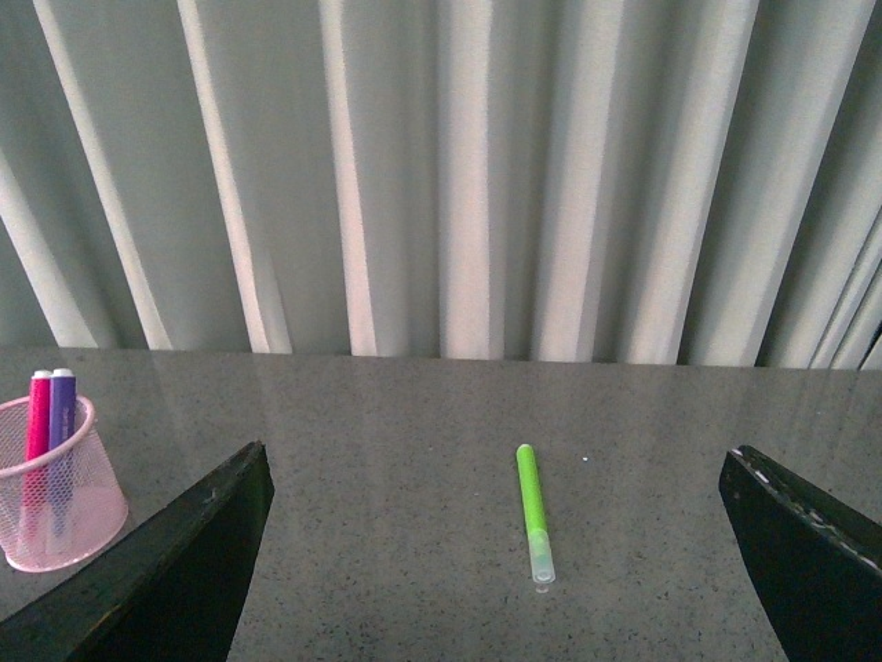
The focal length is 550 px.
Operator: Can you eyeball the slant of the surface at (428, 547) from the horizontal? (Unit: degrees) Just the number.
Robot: 0
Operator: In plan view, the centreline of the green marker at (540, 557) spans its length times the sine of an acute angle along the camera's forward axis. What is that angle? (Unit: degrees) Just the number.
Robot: 89
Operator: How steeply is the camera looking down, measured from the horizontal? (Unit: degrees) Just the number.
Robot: 28
